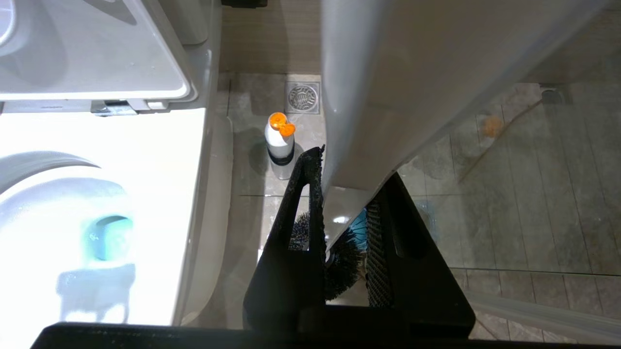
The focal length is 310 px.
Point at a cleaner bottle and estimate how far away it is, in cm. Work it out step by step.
Position in the image: (279, 129)
Opposite edges: (266, 145), (294, 145)
Size in pixels = 294 - 266 = 28 px
Real size ≈ 5.7 cm
Distance from the camera = focal length · real size / size in pixels = 310 · 5.7 / 28 = 63.1 cm
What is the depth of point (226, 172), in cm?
81.7
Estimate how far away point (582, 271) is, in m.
0.763
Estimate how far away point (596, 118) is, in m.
0.900
